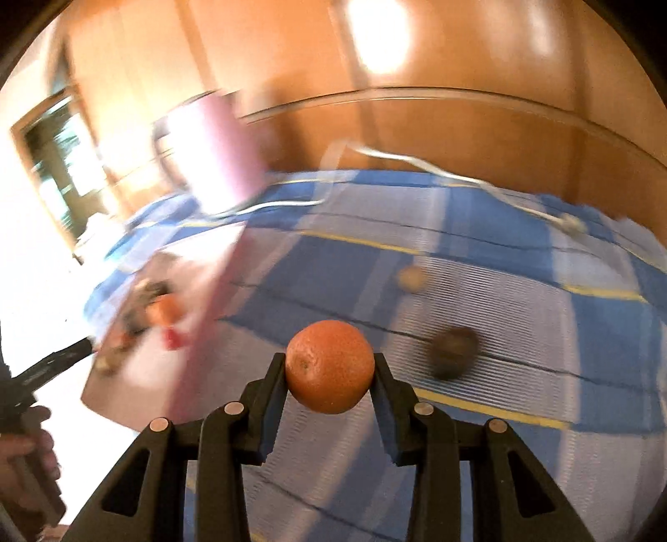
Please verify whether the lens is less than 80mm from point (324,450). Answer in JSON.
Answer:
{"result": false}
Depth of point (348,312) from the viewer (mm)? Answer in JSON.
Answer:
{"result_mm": 237}
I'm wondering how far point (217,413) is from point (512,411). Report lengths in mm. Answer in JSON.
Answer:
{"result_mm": 190}
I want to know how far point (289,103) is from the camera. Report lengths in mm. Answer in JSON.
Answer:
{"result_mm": 420}
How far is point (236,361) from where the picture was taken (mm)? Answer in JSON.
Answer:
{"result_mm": 219}
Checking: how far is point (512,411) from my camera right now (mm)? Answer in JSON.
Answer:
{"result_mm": 138}
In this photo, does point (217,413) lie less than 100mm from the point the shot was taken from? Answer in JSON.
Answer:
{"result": true}
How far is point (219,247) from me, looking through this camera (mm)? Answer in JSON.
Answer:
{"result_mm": 364}
